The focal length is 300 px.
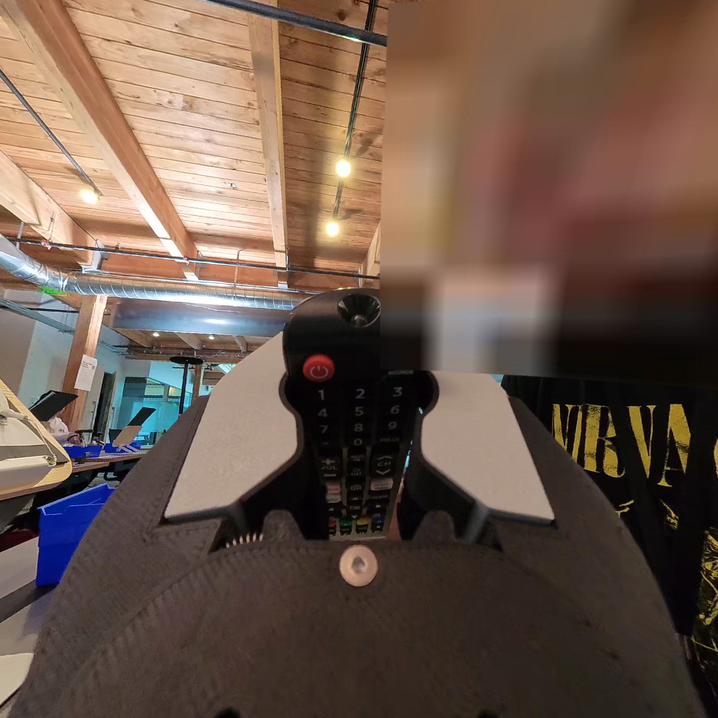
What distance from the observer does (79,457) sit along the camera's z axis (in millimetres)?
2515

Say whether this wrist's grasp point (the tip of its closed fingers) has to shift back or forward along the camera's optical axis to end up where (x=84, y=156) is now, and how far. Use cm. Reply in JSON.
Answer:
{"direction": "forward", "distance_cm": 265.8}

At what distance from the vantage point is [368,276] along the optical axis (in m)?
4.005

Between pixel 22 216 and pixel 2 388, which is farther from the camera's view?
pixel 22 216

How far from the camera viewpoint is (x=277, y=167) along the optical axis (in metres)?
2.444

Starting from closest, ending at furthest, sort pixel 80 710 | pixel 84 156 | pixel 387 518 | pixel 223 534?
pixel 80 710, pixel 223 534, pixel 387 518, pixel 84 156

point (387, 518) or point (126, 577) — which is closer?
point (126, 577)

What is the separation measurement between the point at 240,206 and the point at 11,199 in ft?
6.665

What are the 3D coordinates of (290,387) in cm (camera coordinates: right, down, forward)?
(-2.3, 1.0, 10.0)

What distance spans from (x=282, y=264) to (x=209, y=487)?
4091 mm

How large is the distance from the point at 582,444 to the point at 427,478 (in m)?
0.357

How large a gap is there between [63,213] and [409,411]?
5.065 m

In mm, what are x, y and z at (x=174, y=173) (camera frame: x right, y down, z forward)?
(-1812, -1823, 2964)

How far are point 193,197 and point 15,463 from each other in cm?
382.8

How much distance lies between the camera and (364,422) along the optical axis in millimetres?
112

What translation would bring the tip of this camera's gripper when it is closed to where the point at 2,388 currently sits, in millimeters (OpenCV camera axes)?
(-426, 46, 217)

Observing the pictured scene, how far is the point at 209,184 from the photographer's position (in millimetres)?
3099

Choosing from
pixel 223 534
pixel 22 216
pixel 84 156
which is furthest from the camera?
pixel 22 216

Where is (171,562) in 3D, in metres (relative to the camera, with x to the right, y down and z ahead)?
(-0.033, 0.036, 0.053)

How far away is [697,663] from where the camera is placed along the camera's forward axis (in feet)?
0.734

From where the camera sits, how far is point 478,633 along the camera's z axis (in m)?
0.042

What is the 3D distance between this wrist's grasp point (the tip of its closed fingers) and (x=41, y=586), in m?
0.600

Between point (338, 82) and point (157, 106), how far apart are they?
1.436 metres

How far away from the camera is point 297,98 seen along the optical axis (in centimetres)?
231.0

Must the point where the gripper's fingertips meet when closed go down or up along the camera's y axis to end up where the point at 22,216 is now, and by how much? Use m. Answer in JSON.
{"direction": "up", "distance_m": 1.422}

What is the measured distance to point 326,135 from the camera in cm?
259.5

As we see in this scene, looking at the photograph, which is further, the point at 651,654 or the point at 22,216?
the point at 22,216
